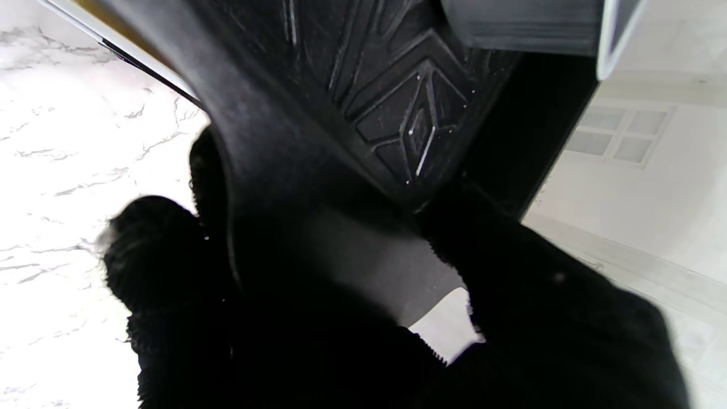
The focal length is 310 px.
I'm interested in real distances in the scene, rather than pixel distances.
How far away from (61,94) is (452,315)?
56.5cm

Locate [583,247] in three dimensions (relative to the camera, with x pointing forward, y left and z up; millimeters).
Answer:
(458, -338, -58)

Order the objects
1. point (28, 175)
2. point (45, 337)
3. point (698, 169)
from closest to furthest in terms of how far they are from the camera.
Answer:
point (28, 175)
point (45, 337)
point (698, 169)

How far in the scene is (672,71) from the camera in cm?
45.2

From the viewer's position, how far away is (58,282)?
26.2 centimetres

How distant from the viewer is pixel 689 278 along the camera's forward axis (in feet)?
1.250

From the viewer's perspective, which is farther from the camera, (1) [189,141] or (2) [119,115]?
(1) [189,141]

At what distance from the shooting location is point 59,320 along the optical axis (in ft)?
0.910

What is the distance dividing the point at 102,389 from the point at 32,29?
0.369m

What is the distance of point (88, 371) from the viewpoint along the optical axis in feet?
1.065

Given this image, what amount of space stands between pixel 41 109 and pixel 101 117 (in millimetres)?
34

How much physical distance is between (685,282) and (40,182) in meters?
0.672

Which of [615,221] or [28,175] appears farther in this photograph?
[615,221]

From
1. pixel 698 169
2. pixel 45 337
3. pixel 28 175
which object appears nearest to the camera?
pixel 28 175

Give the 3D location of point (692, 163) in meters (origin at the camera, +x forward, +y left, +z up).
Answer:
(0.410, -0.454, 0.061)

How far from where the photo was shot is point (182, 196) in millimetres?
320

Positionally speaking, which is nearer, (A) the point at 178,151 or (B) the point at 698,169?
(A) the point at 178,151

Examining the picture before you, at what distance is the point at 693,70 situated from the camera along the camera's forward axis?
435 mm

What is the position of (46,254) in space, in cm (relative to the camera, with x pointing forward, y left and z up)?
(24.6, 24.8, -3.7)

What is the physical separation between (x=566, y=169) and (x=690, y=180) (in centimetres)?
14.7

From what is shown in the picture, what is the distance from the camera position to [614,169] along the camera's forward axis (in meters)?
0.465

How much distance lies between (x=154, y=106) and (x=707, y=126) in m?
0.664

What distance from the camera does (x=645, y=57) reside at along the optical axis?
0.479 m
